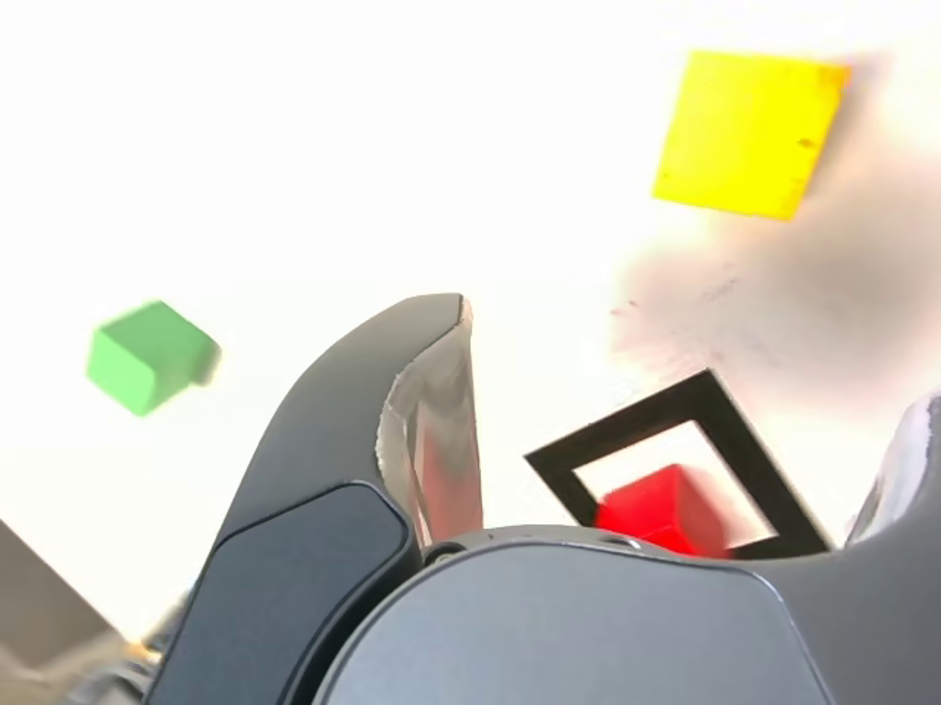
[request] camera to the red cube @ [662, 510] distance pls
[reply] 23.6 centimetres
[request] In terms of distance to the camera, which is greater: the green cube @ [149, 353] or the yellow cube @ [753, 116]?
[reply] the green cube
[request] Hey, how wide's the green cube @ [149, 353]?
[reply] 5.7 centimetres
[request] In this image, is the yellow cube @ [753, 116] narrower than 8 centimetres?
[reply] yes
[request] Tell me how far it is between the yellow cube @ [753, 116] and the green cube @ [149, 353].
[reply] 27.9 centimetres
